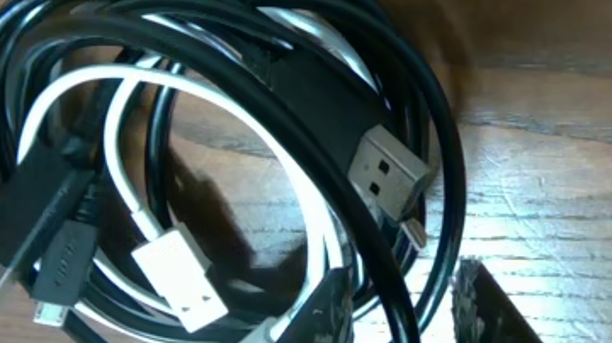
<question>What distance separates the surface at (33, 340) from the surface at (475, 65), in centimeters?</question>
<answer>It's about 16.5 centimeters.</answer>
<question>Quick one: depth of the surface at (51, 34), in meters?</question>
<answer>Maybe 0.114 meters.</answer>
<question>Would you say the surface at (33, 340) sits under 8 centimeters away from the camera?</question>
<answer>No.</answer>
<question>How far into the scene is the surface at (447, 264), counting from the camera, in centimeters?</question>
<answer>Close to 12.3 centimeters.</answer>
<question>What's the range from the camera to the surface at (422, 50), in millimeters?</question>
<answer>124 millimeters, roughly.</answer>
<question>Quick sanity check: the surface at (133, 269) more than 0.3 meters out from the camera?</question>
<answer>No.</answer>
